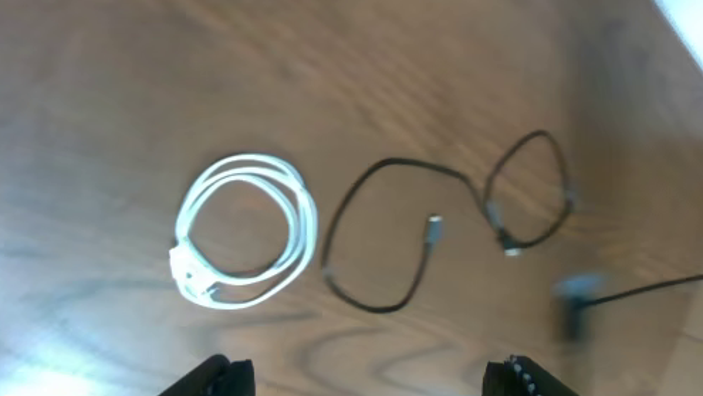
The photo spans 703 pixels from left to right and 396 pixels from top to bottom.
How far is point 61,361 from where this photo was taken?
32.6cm

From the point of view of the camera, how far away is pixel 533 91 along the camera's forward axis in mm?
529

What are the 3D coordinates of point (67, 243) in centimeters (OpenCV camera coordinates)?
(-19.1, 3.1, 31.7)

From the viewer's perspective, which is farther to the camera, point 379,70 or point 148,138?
point 379,70

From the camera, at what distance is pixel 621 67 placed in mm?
609

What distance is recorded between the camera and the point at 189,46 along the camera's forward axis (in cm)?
33.8

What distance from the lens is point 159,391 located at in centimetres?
36.3

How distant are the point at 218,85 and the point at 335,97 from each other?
10.0 centimetres

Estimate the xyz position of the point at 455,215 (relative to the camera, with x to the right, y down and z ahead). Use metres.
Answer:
(0.113, 0.019, 0.496)

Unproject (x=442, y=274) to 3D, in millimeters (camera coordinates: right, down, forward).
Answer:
(100, 85, 502)

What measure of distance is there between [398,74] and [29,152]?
29.3 cm

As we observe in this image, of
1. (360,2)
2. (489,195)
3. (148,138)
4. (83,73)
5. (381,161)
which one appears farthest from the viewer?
(489,195)

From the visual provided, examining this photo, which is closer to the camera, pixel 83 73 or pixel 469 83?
pixel 83 73

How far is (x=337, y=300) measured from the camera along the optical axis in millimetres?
436

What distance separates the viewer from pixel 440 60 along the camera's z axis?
0.454 metres

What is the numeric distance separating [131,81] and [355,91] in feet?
0.583

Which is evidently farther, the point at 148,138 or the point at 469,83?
the point at 469,83

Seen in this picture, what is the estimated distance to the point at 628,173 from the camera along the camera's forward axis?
66.3 cm

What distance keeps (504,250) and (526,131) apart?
143 mm

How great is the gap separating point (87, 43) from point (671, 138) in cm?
79.0

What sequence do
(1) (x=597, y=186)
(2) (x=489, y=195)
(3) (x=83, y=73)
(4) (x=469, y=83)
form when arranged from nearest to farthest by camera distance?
1. (3) (x=83, y=73)
2. (4) (x=469, y=83)
3. (2) (x=489, y=195)
4. (1) (x=597, y=186)

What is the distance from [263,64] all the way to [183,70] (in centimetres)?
6.0

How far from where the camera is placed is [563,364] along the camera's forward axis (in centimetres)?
65.7
